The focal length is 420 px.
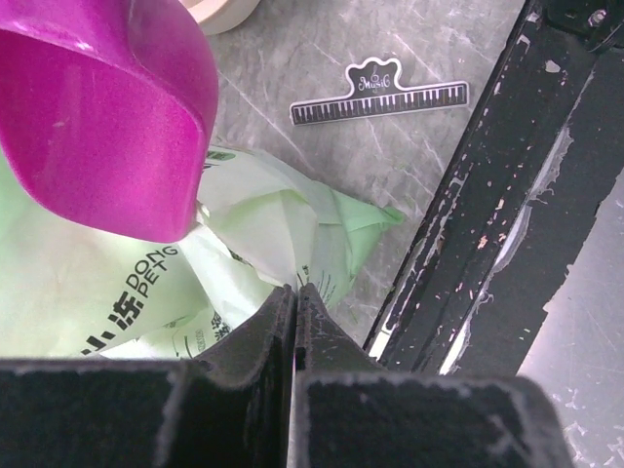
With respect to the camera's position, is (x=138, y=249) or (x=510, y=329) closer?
(x=138, y=249)

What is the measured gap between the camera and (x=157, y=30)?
91 mm

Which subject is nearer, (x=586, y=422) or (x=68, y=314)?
(x=68, y=314)

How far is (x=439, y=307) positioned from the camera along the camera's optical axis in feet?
1.177

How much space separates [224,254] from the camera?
0.569 ft

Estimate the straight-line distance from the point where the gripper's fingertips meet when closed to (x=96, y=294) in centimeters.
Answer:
8.7

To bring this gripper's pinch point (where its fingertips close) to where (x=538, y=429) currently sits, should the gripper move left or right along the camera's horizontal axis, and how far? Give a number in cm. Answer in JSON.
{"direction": "right", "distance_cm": 2.1}

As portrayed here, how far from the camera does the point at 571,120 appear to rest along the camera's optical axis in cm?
32.3

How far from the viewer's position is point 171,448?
0.030m

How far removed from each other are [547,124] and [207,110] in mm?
314

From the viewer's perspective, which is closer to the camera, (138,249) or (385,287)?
(138,249)

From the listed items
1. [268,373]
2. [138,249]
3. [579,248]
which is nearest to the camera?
[268,373]

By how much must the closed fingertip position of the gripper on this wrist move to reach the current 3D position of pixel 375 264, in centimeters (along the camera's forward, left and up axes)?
(22.0, -6.0, -0.9)

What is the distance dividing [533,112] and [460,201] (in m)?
0.089

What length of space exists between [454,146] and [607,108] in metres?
0.115

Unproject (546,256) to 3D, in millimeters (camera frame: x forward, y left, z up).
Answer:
(334, -189, -18)

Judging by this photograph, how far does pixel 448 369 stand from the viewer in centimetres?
35.6

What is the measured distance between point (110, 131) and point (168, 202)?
0.030 metres

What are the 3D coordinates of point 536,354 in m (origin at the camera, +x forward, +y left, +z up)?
(0.341, -0.185, -0.099)

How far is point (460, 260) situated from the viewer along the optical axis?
35.2cm

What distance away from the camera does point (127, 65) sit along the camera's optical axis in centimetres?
8.3

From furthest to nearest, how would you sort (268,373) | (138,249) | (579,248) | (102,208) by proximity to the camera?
(579,248) → (138,249) → (102,208) → (268,373)

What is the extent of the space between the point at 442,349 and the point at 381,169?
163 millimetres

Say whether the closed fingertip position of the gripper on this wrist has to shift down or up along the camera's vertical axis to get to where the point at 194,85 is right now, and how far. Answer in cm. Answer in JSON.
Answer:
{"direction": "up", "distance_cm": 5.4}

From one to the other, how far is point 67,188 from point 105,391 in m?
0.138

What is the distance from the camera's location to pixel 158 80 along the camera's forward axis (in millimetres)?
89

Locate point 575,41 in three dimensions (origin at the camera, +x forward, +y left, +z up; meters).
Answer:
(0.321, -0.204, 0.149)
